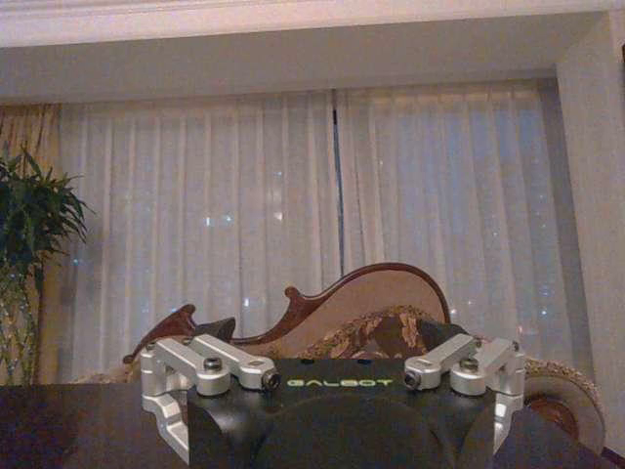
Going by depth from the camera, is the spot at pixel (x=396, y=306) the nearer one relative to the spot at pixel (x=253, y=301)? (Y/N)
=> Y
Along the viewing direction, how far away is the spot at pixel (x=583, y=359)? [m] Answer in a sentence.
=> The distance between the camera and the spot at pixel (x=583, y=359) comes out to 2.50 m.
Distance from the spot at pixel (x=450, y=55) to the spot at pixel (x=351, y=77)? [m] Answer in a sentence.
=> The distance from the spot at pixel (x=351, y=77) to the spot at pixel (x=450, y=55) is 0.62 m.
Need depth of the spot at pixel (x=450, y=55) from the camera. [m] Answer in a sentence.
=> The range from the camera to the spot at pixel (x=450, y=55) is 2.23 m.
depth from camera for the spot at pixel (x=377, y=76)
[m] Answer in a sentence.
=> Along the camera's viewing axis, the spot at pixel (x=377, y=76) is 2.50 m out.
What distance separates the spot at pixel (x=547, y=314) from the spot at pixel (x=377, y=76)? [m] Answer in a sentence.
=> The estimated distance from the spot at pixel (x=377, y=76) to the spot at pixel (x=547, y=314) is 1.96 m.
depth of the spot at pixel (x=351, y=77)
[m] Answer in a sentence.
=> The image puts the spot at pixel (x=351, y=77) at a depth of 2.50 m.
